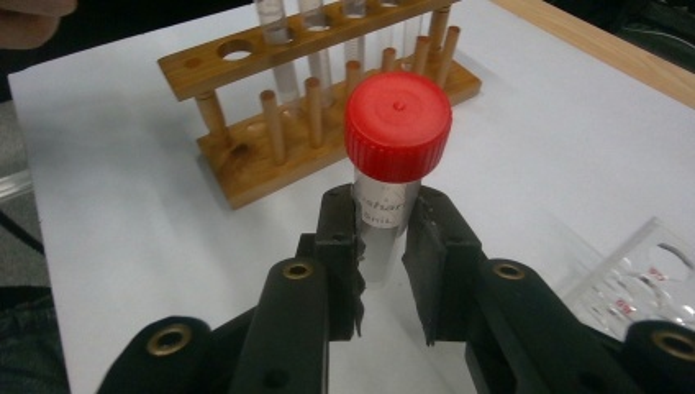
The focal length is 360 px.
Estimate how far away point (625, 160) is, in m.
0.281
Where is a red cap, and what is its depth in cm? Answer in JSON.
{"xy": [399, 107], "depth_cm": 5.4}
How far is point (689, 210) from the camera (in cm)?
25.2
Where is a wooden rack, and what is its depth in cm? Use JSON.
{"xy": [266, 151], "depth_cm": 26.6}
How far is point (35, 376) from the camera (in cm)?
22.8
